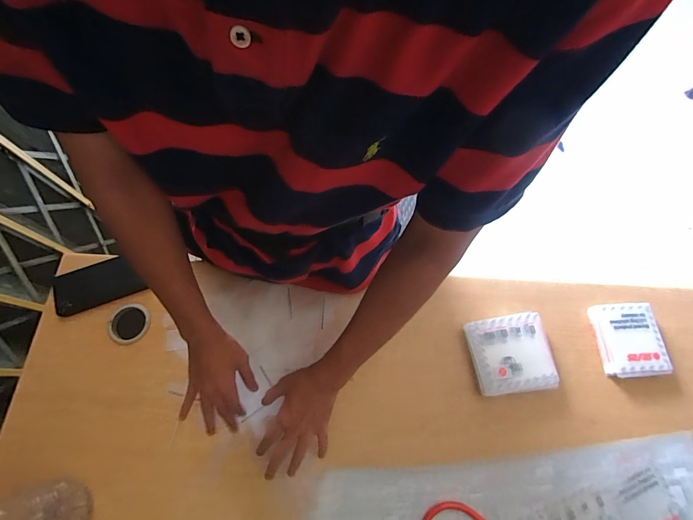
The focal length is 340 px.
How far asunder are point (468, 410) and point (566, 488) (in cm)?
17.5

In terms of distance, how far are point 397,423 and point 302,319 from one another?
0.228 metres

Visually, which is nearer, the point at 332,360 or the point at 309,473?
the point at 332,360

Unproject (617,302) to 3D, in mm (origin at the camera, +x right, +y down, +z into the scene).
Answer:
(491, 77, 608)

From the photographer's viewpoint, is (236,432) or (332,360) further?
(236,432)

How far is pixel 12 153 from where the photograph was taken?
768mm

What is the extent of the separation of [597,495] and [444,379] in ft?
0.896

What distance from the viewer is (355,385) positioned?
54.0cm

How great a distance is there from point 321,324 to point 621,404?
50.7 cm

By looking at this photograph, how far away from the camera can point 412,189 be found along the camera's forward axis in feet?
0.933

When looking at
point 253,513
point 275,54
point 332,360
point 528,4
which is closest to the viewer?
point 528,4

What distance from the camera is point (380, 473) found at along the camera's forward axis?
0.507 metres

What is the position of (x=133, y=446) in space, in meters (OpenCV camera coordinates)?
(-0.322, 0.281, 0.508)

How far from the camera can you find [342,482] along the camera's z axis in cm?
50.2

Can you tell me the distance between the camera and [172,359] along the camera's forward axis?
55.6 centimetres

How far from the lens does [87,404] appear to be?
52.9 cm

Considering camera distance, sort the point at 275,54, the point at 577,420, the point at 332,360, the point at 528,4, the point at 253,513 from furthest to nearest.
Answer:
the point at 577,420 > the point at 253,513 > the point at 332,360 > the point at 275,54 > the point at 528,4

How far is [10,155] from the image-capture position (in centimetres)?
77.1

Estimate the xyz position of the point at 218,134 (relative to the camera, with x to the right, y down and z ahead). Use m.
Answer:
(-0.107, -0.105, 0.282)

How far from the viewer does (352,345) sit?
40.9 cm

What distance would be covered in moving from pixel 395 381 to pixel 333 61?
0.480m

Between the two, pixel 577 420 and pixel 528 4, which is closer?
pixel 528 4

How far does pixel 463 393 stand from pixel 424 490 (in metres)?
0.154
